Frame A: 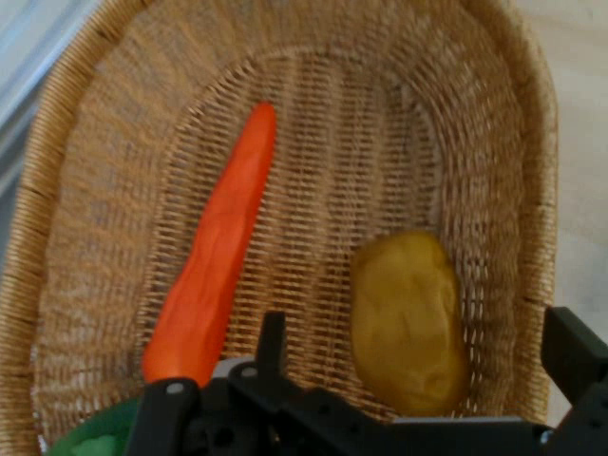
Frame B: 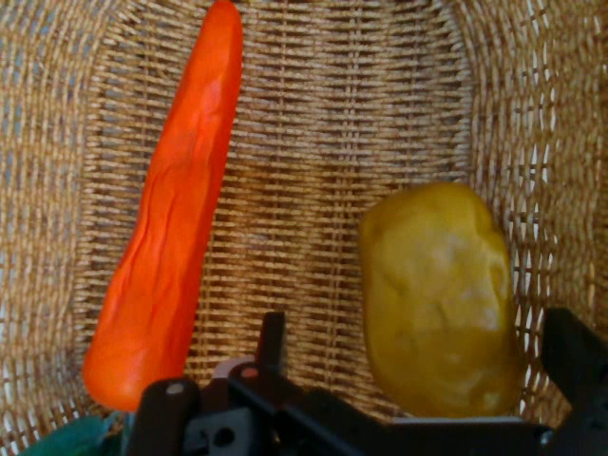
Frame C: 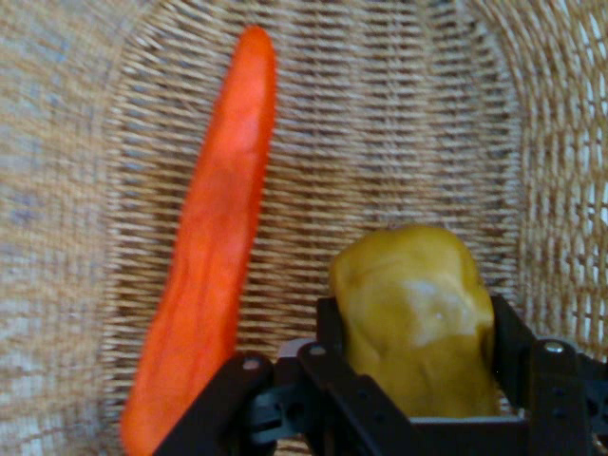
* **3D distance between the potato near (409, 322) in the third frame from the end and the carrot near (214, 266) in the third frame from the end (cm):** 11
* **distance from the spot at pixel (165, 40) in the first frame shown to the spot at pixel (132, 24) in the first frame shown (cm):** 2
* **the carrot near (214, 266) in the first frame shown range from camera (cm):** 31
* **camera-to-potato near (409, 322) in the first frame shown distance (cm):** 27
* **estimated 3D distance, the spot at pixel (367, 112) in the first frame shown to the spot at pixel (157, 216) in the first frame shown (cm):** 14
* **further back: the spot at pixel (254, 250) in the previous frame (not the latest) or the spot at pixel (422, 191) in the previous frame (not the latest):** spot at pixel (254, 250) in the previous frame (not the latest)
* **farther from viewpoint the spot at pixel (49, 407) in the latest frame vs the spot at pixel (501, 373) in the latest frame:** spot at pixel (49, 407) in the latest frame
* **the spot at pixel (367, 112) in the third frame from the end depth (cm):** 35
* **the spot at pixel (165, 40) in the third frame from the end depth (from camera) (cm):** 34
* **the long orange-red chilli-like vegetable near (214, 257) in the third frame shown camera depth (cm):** 22
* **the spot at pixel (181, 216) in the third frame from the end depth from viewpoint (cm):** 35
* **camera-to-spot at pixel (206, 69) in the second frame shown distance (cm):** 24
